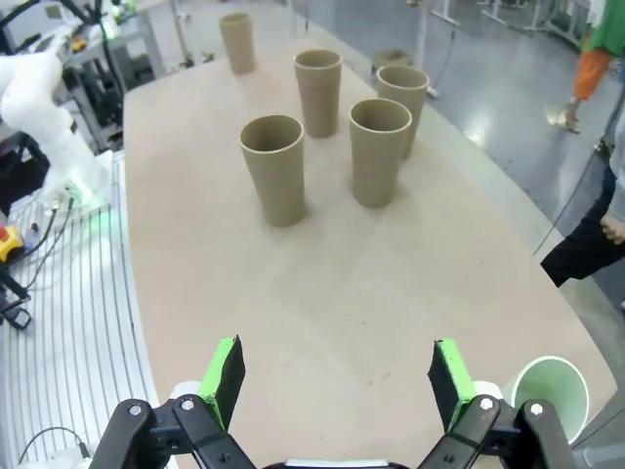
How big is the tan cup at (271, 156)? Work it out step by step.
True size ≈ 17.0 cm
Edge pixels: (271, 115), (273, 224)
Size in the image = √((273 - 271)² + (224 - 115)²) = 109 px
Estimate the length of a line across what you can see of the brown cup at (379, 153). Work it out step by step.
True size ≈ 7.4 cm
Edge pixels: (352, 153), (402, 153)
Size in the image = 402 - 352 = 50 px
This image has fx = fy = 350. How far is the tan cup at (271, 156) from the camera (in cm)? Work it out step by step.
Distance = focal length · true size / size in the image = 350 · 17.0 / 109 = 54.6 cm
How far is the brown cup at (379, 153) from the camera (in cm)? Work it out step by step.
Distance = focal length · true size / size in the image = 350 · 7.4 / 50 = 51.8 cm
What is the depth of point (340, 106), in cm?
75.4
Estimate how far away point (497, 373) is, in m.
0.405
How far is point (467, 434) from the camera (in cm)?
7.3
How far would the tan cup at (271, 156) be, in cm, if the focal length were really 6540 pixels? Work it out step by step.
Distance = focal length · true size / size in the image = 6540 · 17.0 / 109 = 1020.0 cm
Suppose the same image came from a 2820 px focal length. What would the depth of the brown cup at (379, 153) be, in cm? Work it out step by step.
Distance = focal length · true size / size in the image = 2820 · 7.4 / 50 = 417.4 cm
